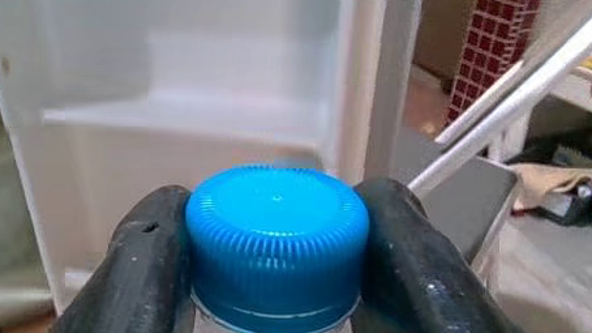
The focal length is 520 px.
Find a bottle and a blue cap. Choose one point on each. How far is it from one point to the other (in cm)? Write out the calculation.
Bottle: pixel (294, 261), depth ≈ 7.6 cm
Blue cap: pixel (277, 235), depth ≈ 7.8 cm
Offset across the image ≈ 0.4 cm
Depth offset = 7.8 - 7.6 = 0.2 cm
Total distance = √(offset across the image² + depth offset²) = √(0.4² + 0.2²) = 0.4 cm
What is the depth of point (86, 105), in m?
0.573
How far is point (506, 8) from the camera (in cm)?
141.6
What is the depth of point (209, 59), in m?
0.541
